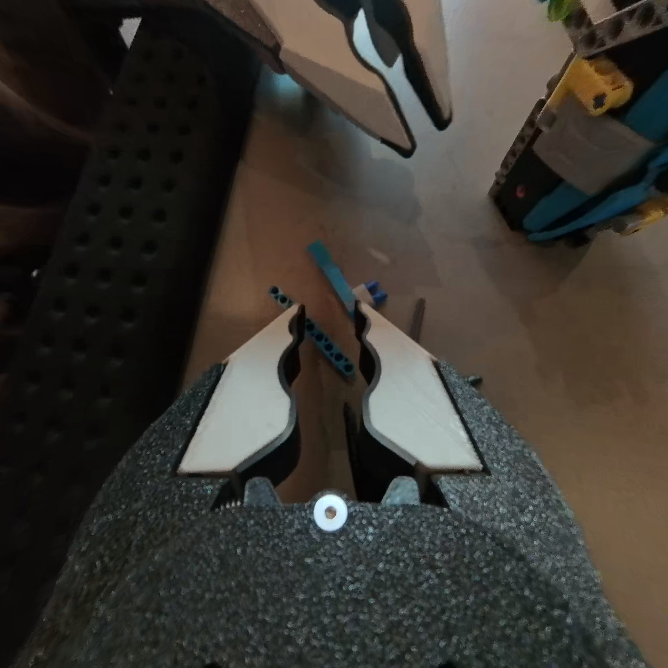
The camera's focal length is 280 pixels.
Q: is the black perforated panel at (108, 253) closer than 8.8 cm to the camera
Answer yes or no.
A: No.
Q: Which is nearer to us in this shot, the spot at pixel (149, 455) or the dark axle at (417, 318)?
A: spot at pixel (149, 455)
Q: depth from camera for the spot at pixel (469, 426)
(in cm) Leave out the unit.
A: 7
